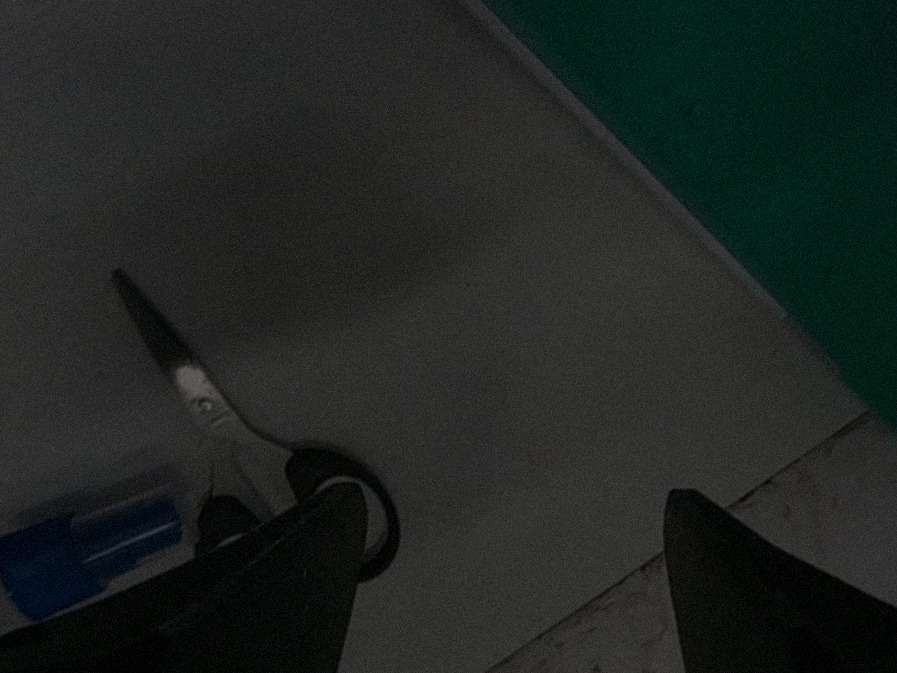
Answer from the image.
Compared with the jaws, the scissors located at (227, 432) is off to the left.
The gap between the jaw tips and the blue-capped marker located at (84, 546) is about 4.3 inches.
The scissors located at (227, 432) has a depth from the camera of 7.8 inches.
